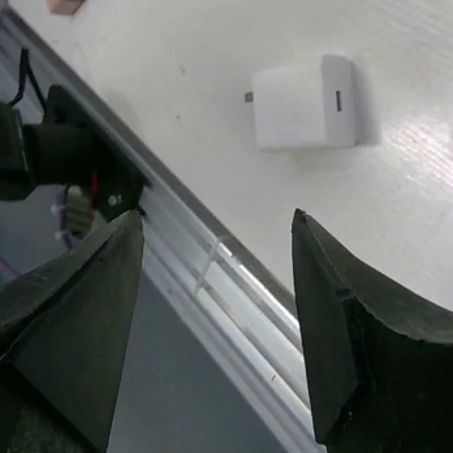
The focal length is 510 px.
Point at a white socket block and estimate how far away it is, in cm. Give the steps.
Position in the image: (305, 102)
Edge pixels: (253, 104), (354, 101)
Span in the image = √((354 - 253)² + (104 - 101)²) = 101 px
Physical span ≈ 6.3 cm
Depth = focal length · physical span / span in the image = 510 · 6.3 / 101 = 31.8 cm
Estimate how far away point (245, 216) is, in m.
0.386
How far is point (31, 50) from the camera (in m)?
0.645
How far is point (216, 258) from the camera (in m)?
0.410
